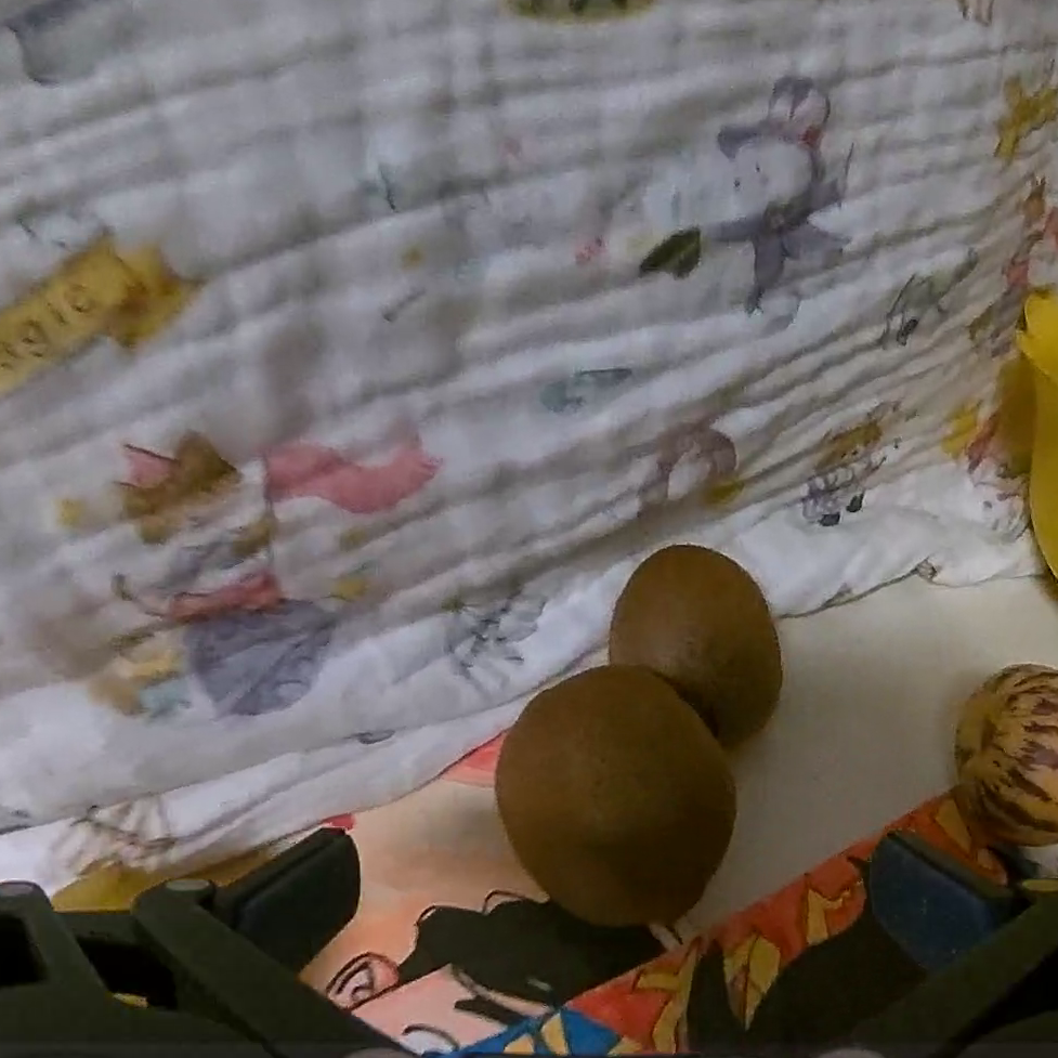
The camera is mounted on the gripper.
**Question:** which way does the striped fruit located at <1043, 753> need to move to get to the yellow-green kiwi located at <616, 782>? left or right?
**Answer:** left

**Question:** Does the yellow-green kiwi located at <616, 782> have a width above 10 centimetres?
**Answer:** no

